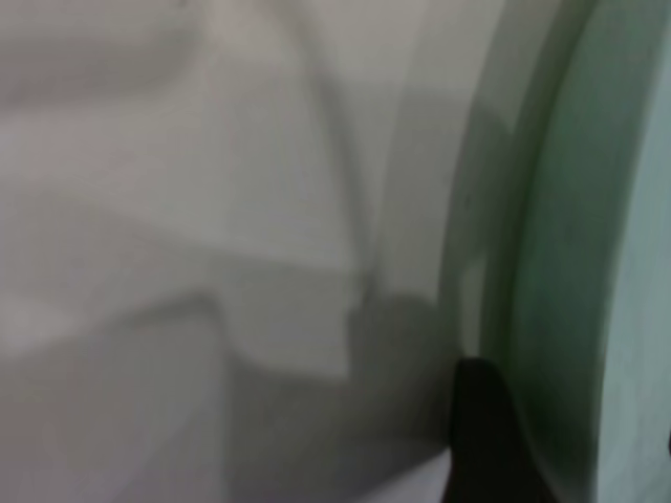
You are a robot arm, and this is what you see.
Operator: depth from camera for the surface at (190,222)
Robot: about 8.0 centimetres
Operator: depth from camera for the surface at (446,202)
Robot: about 11.2 centimetres
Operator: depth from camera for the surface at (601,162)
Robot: about 10.2 centimetres
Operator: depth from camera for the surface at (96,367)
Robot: about 7.7 centimetres
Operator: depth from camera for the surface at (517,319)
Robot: about 11.5 centimetres
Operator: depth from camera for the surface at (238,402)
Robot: about 9.2 centimetres
